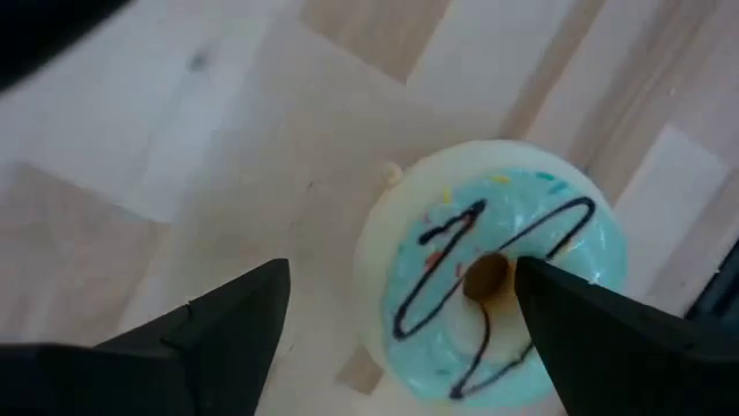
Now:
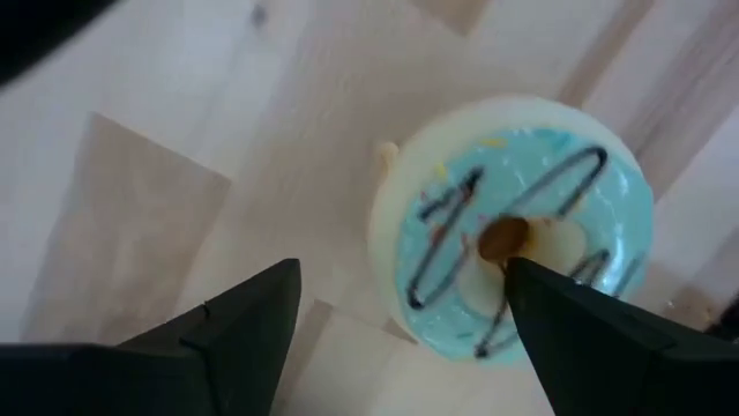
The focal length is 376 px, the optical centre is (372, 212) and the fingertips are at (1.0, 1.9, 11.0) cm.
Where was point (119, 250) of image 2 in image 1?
[37, 302]
